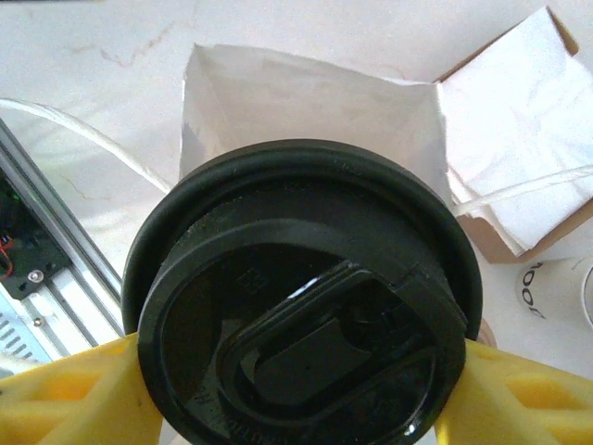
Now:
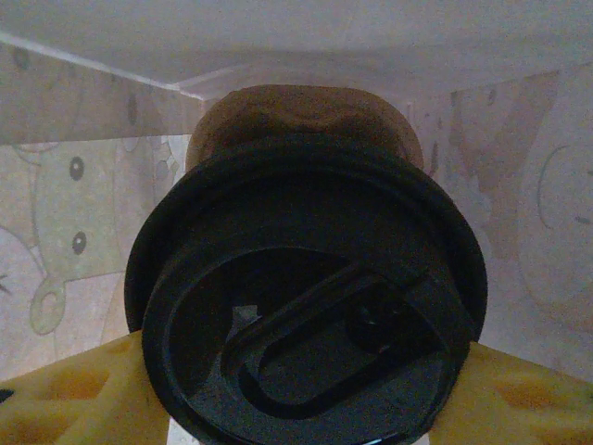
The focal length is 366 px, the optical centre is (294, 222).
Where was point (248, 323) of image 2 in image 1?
moved
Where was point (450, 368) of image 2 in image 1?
on the gripper
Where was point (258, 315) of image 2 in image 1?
moved
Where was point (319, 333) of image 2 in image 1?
moved
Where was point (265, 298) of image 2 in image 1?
moved
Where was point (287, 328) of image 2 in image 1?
moved
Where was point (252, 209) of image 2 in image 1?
moved
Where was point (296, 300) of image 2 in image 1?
moved
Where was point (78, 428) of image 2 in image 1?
on the gripper
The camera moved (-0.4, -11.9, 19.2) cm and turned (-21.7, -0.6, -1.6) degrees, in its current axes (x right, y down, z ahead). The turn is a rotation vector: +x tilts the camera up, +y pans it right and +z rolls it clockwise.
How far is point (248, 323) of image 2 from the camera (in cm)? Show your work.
Same point in image 1: it moved, so can't triangulate
Depth ≈ 8.0 cm
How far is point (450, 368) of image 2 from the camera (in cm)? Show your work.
Same point in image 1: it moves with the camera, so can't triangulate
Depth ≈ 7.5 cm
